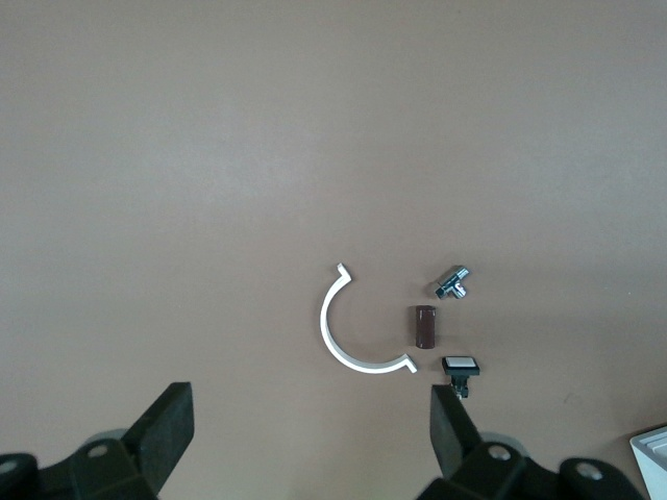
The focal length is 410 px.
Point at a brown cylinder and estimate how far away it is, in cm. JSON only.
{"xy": [424, 315], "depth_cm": 60.4}
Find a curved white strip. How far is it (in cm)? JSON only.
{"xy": [403, 359], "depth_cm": 61.5}
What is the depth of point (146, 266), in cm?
64.7
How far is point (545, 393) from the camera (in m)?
0.629
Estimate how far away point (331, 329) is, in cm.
63.9
